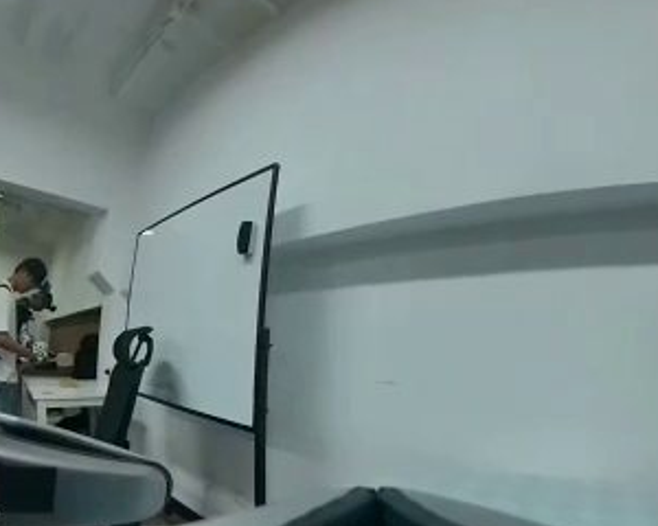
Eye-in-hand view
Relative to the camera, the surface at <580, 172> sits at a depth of 2.2ft.
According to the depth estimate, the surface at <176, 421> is 5.9ft from the camera.
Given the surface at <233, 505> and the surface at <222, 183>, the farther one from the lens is the surface at <222, 183>.
